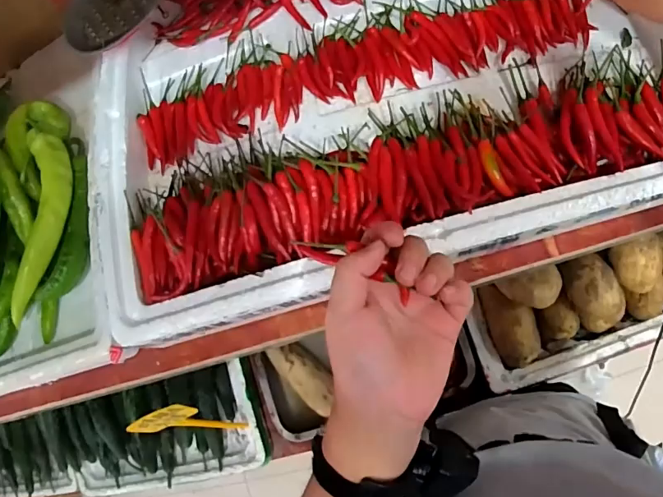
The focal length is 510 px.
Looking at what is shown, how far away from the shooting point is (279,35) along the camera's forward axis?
1.608 ft

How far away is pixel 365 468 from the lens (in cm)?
30.2

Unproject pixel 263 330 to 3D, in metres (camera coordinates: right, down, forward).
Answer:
(-0.065, 0.073, 0.462)

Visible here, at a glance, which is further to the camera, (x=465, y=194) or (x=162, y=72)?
(x=162, y=72)

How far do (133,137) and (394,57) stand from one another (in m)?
0.27

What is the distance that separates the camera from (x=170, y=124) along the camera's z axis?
48.5 cm

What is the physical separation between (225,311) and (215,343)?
9.0cm

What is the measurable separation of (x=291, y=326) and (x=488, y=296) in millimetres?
375

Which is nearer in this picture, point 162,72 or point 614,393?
point 162,72

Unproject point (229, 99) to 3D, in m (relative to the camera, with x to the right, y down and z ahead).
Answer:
(-0.109, -0.145, 0.488)

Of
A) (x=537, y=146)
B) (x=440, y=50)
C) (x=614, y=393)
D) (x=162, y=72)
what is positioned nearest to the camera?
(x=537, y=146)

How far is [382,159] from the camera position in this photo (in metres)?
0.41

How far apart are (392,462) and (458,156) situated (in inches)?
9.61

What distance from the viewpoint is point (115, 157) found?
1.500 feet

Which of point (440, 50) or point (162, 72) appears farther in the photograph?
point (162, 72)

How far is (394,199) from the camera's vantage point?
1.323ft

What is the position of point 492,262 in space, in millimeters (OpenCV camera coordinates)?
(142, 13, 429)

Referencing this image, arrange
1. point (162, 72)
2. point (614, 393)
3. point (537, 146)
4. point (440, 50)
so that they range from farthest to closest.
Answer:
point (614, 393) > point (162, 72) > point (440, 50) > point (537, 146)

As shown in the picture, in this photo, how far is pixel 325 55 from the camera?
467mm

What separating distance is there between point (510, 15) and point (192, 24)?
0.35m

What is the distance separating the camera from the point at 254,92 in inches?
18.88

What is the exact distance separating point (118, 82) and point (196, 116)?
10.0cm

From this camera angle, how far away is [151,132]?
1.603 ft
